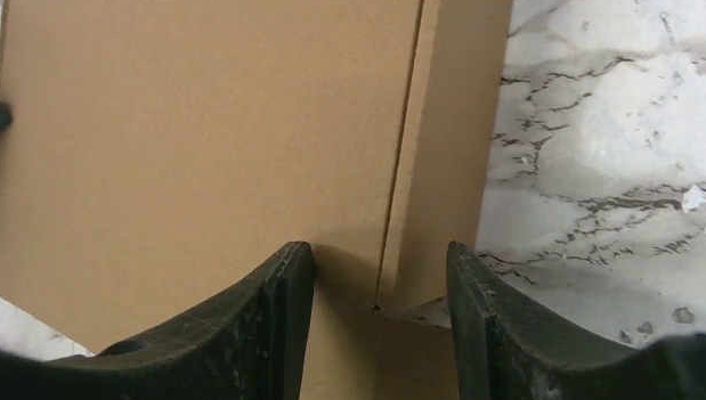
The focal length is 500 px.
From where the camera sits, does the spot at pixel (418, 6) lie nearer than the spot at pixel (284, 33)? Yes
Under 80mm from the camera, the spot at pixel (232, 41)? No
Estimate how far from the lens the spot at pixel (399, 0) is. (in mm) Approximately 137mm
